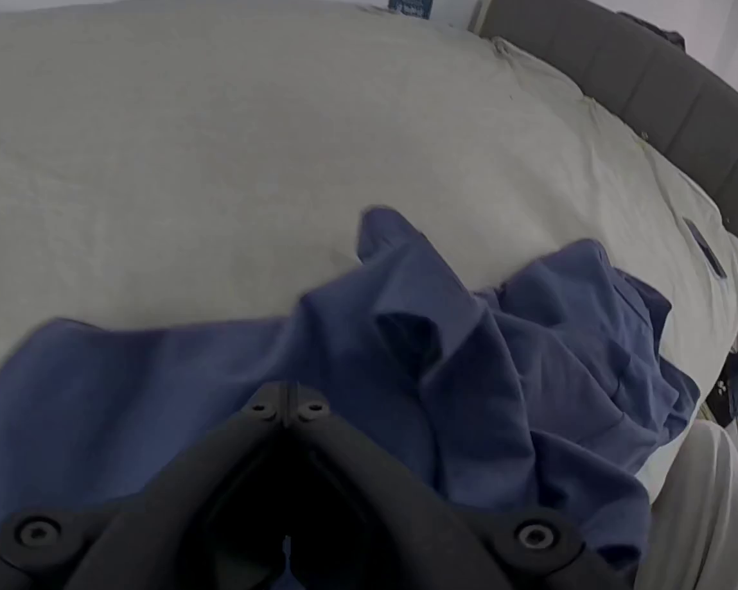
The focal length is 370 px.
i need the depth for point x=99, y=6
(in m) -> 0.464 metres
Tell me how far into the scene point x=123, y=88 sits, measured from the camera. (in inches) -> 10.0 inches
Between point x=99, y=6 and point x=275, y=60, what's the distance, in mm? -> 576 millimetres
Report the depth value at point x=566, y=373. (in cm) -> 18.1 centimetres
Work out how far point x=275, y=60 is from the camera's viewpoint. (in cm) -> 38.8 centimetres
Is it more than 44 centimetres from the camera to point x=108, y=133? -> no
